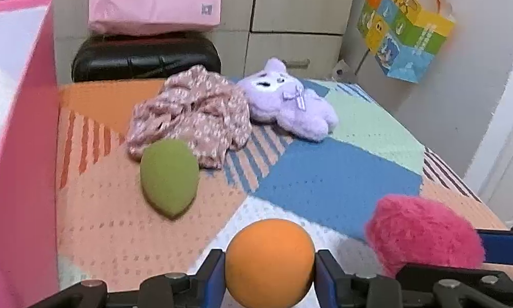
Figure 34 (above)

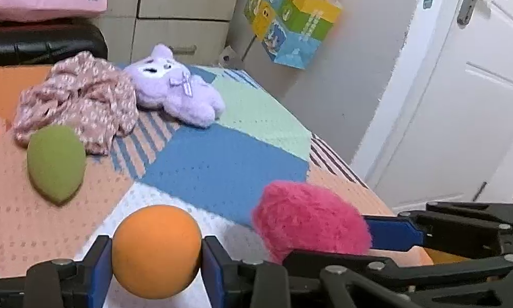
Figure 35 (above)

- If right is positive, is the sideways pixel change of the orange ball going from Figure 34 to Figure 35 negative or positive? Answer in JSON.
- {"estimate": "negative"}
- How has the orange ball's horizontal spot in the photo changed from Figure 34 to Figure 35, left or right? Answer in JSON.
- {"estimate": "left"}
